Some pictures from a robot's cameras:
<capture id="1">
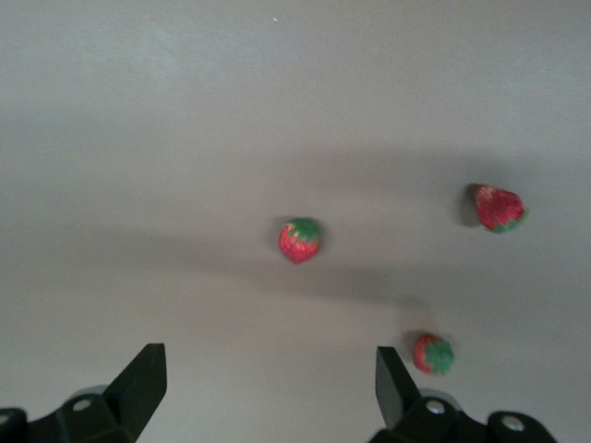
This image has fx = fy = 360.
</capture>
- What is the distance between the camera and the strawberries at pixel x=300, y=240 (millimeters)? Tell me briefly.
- Its depth is about 262 mm.
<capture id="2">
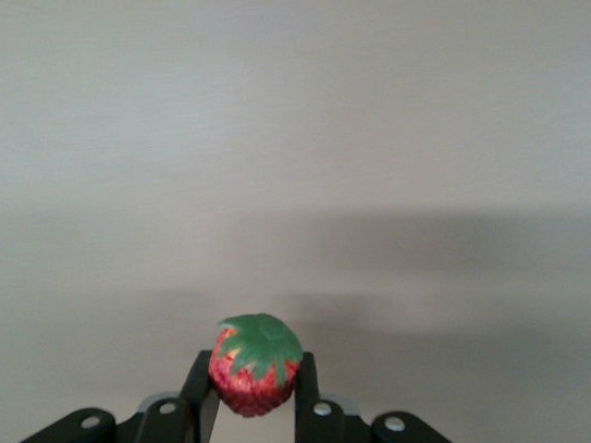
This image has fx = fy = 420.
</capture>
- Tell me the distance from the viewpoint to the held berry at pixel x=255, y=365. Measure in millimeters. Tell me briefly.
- The held berry at pixel x=255, y=365 sits about 131 mm away.
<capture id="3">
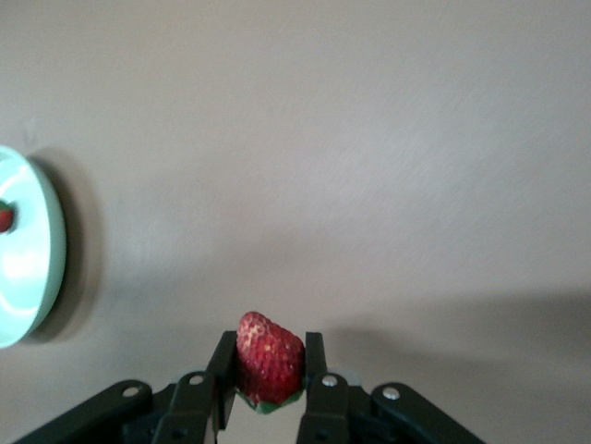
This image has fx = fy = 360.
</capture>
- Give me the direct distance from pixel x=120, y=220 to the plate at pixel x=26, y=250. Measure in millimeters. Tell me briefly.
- approx 134 mm
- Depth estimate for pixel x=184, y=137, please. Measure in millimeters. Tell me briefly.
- I'd estimate 274 mm.
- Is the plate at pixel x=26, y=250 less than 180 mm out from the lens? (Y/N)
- N
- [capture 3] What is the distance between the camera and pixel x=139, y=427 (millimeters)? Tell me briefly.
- It's about 104 mm away.
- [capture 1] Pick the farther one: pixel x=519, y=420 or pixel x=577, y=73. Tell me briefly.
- Pixel x=577, y=73 is further.
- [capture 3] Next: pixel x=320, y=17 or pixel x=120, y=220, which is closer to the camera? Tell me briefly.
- Pixel x=320, y=17 is closest.
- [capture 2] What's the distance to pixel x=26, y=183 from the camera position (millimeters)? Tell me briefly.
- Somewhere near 219 mm.
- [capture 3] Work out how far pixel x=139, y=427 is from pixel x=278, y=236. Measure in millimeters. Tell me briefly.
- About 145 mm, straight-line.
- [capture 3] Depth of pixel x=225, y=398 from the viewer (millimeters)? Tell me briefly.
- I'd say 129 mm.
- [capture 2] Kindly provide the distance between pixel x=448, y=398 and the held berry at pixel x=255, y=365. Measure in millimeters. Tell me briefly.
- About 133 mm, straight-line.
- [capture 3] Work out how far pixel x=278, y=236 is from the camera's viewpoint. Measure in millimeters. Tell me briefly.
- Looks like 235 mm.
